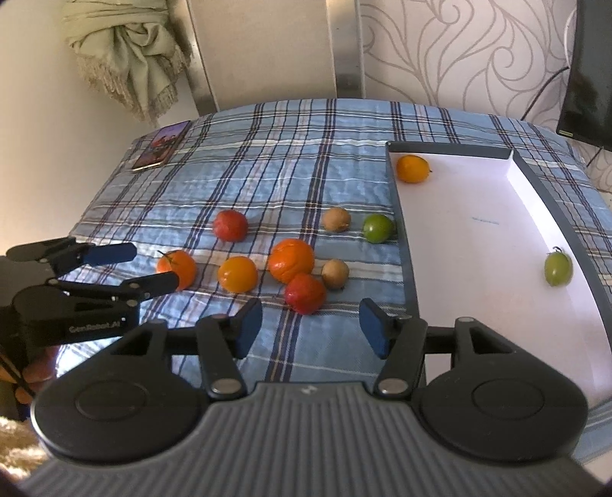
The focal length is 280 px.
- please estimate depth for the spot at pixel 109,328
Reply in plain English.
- The distance from the camera to the spot at pixel 109,328 is 131 millimeters.
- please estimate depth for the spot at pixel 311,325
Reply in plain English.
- The distance from the camera to the spot at pixel 311,325 is 204 millimeters.
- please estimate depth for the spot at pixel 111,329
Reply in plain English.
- The distance from the camera to the spot at pixel 111,329 is 131 millimeters.
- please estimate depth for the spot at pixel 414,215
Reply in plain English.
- The distance from the camera to the spot at pixel 414,215 is 271 millimeters.
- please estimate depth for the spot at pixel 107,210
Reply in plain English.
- The distance from the camera to the spot at pixel 107,210 is 361 millimeters.
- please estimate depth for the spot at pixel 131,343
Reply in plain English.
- The distance from the camera to the spot at pixel 131,343 is 67 millimeters.
